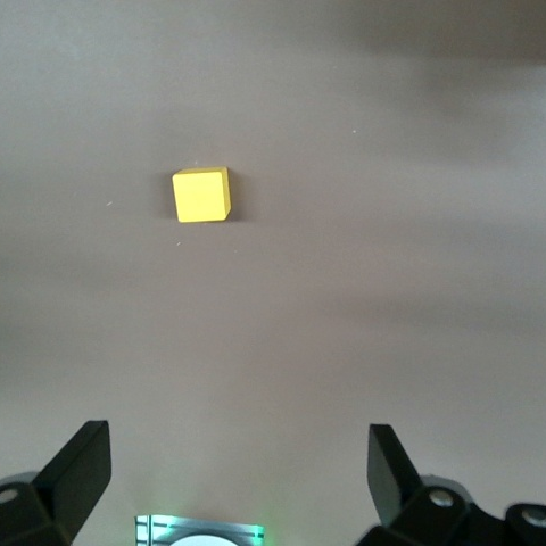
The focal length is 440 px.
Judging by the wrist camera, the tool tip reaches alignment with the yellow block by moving up.
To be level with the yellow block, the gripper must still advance 298mm.
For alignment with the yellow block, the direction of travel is left.
